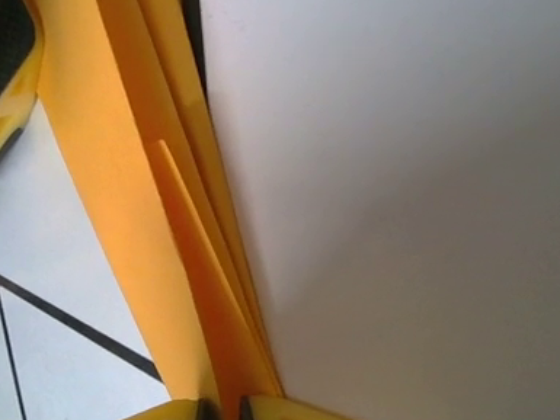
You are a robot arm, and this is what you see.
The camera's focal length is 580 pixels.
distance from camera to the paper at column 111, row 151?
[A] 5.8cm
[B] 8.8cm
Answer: [B] 8.8cm
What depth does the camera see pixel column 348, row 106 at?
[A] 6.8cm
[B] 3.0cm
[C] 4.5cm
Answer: [A] 6.8cm
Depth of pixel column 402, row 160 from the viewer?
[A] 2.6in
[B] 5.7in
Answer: [A] 2.6in
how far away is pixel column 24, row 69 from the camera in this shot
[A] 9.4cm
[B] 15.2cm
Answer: [A] 9.4cm
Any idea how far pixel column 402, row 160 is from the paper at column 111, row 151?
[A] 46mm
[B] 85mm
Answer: [A] 46mm
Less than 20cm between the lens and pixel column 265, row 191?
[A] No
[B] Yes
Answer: [B] Yes
